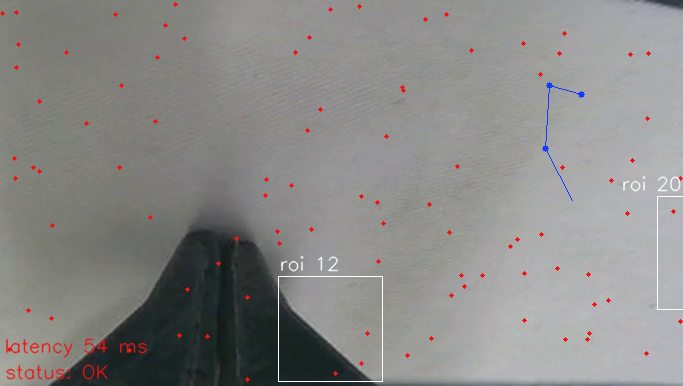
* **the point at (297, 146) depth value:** 14.8 centimeters
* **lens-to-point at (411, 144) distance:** 15.5 centimeters
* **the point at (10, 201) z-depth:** 13.5 centimeters
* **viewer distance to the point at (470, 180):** 16.3 centimeters
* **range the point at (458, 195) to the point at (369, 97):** 2.9 centimeters
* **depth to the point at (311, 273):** 16.1 centimeters
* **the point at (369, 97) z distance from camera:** 14.8 centimeters
